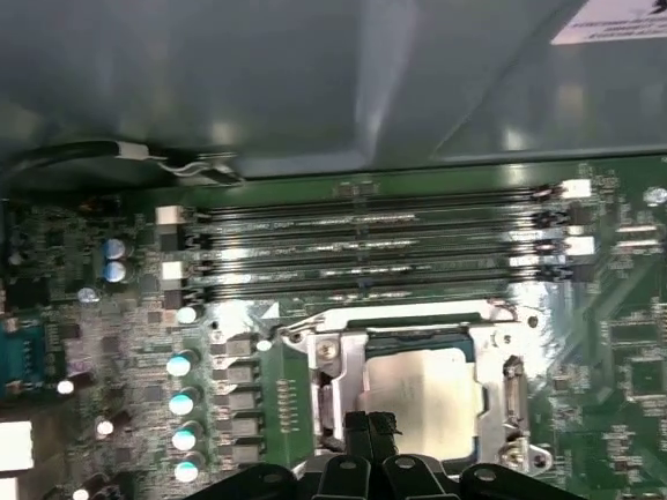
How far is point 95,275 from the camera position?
0.185 m

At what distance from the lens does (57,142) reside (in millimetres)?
126

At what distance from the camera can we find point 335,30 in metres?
0.077

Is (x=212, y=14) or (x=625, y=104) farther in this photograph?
(x=625, y=104)

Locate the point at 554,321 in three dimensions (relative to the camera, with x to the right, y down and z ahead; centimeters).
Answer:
(8.8, 2.9, 18.0)

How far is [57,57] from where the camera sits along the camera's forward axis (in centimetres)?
8.3

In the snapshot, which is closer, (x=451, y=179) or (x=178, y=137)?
(x=178, y=137)

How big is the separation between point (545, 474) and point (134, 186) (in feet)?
0.657

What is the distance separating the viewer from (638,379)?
179mm

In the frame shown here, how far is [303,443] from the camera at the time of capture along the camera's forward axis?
18.2 centimetres

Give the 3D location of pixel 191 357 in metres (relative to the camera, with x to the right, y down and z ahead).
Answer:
(-0.056, 0.043, 0.181)

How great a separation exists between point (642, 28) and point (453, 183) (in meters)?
0.104

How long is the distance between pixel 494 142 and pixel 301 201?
74 mm

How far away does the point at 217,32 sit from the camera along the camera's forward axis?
7.7 centimetres

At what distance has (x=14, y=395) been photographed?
177 mm

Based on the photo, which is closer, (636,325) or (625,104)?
(625,104)

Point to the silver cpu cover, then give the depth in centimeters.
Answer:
[511, 378], 17.4 centimeters

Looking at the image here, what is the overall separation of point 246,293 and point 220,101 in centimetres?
9.1
